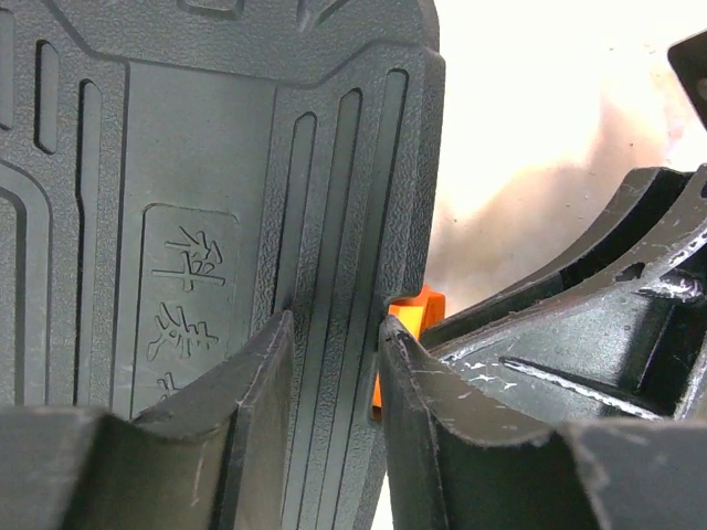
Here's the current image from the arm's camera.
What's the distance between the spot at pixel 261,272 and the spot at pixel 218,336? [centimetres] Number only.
2.5
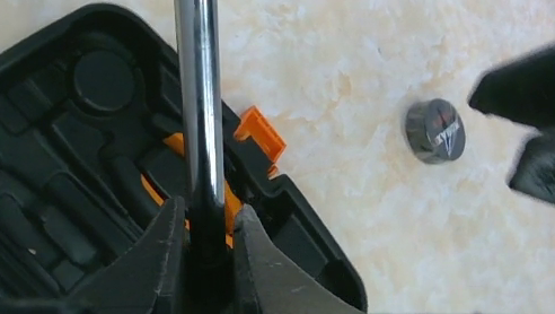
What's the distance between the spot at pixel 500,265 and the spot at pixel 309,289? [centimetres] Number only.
42.9
